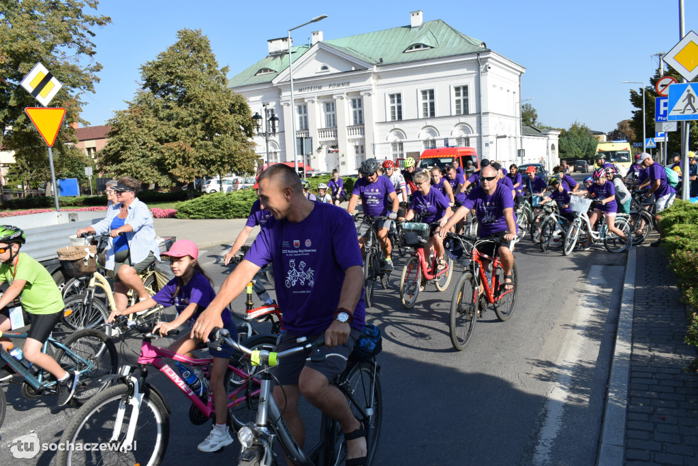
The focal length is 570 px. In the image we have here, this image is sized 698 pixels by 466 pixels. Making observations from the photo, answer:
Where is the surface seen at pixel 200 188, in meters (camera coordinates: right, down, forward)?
(-11.24, -3.38, 42.88)

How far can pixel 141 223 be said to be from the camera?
22.0 ft

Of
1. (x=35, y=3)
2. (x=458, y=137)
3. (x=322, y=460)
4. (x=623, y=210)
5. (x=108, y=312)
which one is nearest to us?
(x=322, y=460)

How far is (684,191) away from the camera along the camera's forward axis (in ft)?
40.1

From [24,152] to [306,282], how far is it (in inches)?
1147

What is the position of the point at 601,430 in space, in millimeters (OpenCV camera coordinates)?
(1790, 1403, 4008)

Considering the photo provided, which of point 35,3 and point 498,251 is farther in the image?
point 35,3

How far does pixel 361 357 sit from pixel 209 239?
43.4 feet

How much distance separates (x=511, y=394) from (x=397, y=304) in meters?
3.15

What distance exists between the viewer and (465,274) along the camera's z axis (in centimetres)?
603

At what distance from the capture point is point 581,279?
939cm

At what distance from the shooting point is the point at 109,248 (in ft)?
22.4

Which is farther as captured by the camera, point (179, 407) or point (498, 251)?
point (498, 251)

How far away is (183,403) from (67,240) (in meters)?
4.70

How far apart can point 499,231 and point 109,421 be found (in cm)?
487

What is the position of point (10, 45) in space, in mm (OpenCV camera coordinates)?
(-13313, -7387, 22250)

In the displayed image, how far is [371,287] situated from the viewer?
26.0 ft

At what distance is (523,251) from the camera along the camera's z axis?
12484mm

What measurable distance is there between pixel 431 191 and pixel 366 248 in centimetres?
128

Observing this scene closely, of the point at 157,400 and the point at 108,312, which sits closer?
the point at 157,400

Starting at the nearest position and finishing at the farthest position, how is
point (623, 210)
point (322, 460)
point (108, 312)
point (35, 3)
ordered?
1. point (322, 460)
2. point (108, 312)
3. point (623, 210)
4. point (35, 3)

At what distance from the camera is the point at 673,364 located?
16.4 feet

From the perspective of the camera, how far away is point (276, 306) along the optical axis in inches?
207
